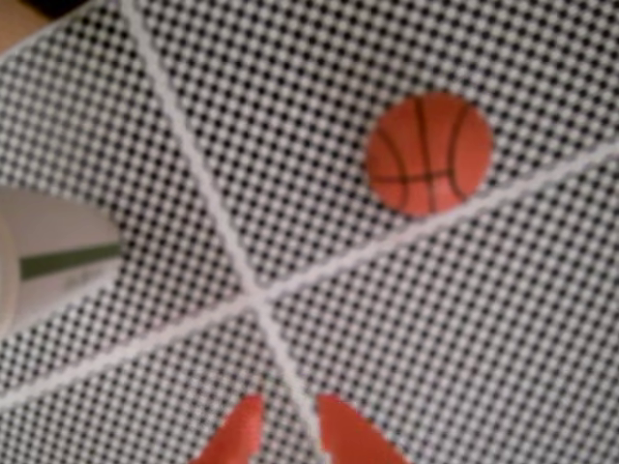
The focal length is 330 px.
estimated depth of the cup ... 15.3 centimeters
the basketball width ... 5.7 centimeters
